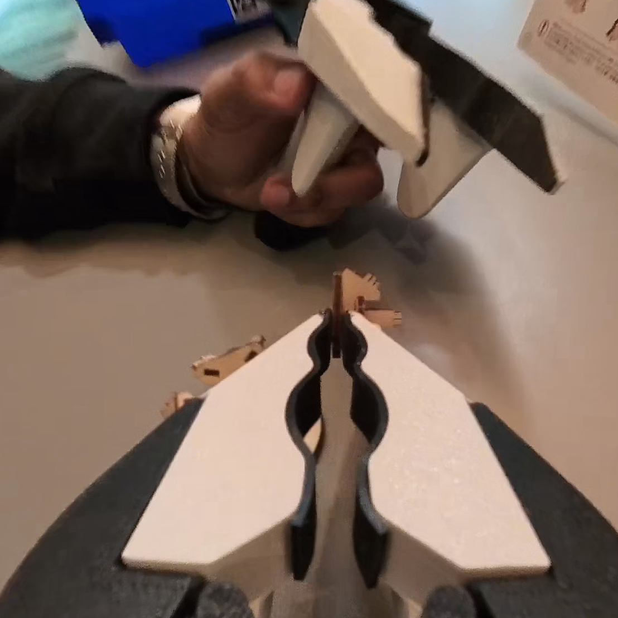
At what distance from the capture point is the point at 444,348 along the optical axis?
193 millimetres

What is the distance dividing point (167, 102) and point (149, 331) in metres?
0.134

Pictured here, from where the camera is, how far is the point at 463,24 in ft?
1.215

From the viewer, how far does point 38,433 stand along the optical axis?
9.03 inches

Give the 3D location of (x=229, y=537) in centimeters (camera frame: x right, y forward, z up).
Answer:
(-1.2, 6.5, -3.5)

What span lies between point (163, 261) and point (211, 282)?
44mm

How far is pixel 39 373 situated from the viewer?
0.838 ft

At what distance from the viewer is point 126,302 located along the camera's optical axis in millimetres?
274

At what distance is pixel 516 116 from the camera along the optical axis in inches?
5.68

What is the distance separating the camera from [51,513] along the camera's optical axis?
19.7cm

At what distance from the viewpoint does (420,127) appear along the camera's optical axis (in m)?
0.116

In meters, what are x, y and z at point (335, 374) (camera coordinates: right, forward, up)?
(0.012, 0.201, -0.031)

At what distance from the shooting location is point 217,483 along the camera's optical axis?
7.4 centimetres

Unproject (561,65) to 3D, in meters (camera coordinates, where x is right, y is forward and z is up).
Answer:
(0.148, 0.268, 0.140)
